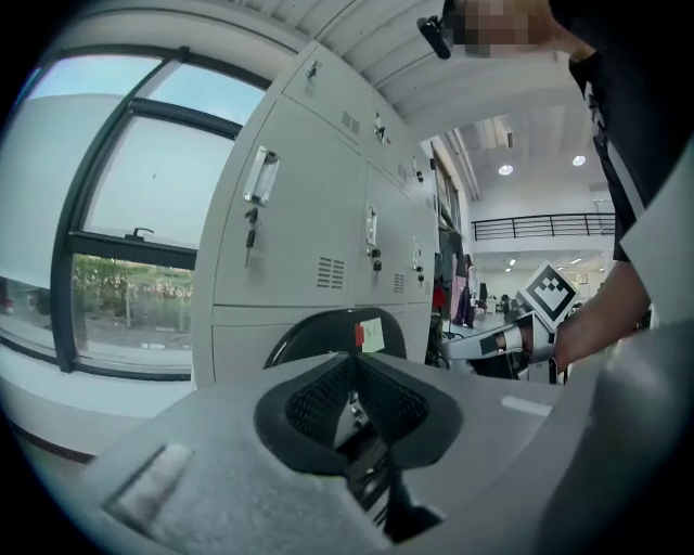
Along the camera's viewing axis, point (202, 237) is 173 mm out.
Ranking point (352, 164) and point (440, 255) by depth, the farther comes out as point (440, 255).
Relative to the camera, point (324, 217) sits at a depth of 318 mm.
